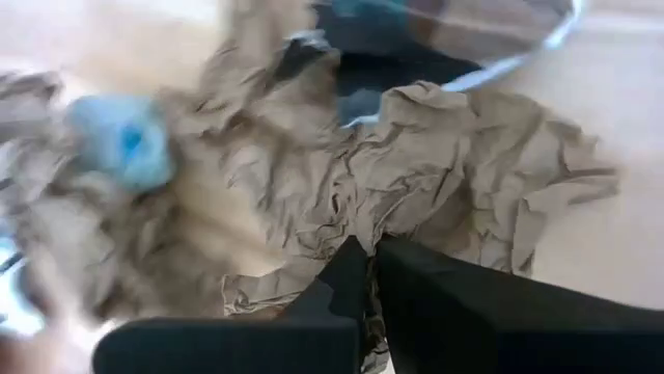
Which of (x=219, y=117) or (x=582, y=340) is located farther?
(x=219, y=117)

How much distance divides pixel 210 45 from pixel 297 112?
0.06m

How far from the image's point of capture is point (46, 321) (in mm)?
211

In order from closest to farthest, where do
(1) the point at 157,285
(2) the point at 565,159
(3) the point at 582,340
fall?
(3) the point at 582,340 < (2) the point at 565,159 < (1) the point at 157,285

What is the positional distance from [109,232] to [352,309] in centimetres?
12.9

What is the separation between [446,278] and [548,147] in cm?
6.8

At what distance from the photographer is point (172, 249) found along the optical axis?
0.529 ft

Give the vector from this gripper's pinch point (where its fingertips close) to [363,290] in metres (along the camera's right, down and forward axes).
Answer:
(-0.004, 0.004, -0.035)

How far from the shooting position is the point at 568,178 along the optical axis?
0.346 ft

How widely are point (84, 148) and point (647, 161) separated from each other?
0.658 ft

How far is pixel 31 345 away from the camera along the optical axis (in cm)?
22.9

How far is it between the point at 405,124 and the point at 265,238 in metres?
0.08

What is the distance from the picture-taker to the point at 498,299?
0.170 feet

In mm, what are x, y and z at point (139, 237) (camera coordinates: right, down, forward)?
(-89, 22, 153)

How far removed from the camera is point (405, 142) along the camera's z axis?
110mm

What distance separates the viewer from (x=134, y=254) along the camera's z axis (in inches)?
6.01

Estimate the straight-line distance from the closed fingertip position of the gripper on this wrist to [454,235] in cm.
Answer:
3.0

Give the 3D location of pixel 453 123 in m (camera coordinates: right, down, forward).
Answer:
(0.039, -0.021, 0.107)

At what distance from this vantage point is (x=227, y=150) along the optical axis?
13.8cm

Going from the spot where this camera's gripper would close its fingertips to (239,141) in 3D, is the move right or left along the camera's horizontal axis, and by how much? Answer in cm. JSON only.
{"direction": "left", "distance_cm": 4.9}

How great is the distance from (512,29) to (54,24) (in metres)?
0.23

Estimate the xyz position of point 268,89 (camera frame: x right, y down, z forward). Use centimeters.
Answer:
(-2.5, -3.8, 12.8)

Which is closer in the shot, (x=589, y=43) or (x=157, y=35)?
(x=589, y=43)

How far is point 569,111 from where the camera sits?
4.29 inches

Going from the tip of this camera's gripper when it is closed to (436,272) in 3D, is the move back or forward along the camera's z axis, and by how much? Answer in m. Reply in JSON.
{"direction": "back", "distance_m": 0.042}

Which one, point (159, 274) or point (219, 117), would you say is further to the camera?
point (159, 274)

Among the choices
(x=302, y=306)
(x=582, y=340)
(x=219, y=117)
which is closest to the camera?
(x=582, y=340)
